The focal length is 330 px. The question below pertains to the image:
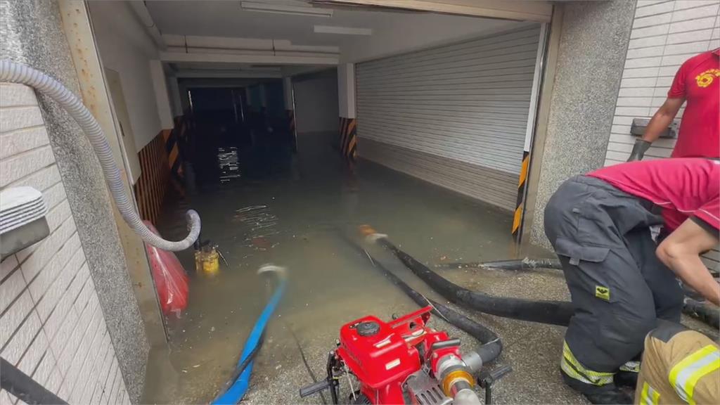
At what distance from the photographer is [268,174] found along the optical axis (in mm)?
7121

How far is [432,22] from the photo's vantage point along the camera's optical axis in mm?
4781

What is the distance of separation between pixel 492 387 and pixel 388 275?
1353 mm

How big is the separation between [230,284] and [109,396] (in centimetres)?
157

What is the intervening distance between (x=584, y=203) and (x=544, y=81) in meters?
1.95

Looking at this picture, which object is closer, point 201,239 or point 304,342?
point 304,342

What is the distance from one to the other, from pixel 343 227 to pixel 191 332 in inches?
85.8

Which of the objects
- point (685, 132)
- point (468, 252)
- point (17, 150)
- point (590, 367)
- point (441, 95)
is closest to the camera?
point (17, 150)

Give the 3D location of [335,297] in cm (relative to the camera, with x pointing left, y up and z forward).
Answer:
(20, -79, 278)

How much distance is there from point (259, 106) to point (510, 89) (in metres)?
21.2

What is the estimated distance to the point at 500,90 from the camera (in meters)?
4.55

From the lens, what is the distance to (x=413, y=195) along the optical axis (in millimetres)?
5508

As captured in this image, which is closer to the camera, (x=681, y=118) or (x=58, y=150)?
(x=58, y=150)

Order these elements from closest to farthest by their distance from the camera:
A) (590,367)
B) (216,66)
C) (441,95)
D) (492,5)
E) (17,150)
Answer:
(17,150) < (590,367) < (492,5) < (441,95) < (216,66)

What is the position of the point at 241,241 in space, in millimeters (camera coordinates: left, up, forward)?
(1358, -447, 3832)

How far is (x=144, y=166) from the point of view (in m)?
4.46

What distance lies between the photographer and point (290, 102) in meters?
12.9

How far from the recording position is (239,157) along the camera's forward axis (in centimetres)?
932

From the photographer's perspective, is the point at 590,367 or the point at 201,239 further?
the point at 201,239

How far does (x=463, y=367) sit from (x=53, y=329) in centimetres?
143

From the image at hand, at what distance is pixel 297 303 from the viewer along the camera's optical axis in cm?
271

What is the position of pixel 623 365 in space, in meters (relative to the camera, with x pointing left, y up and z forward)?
(-1.34, -0.83, 1.70)

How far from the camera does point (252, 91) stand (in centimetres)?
2412
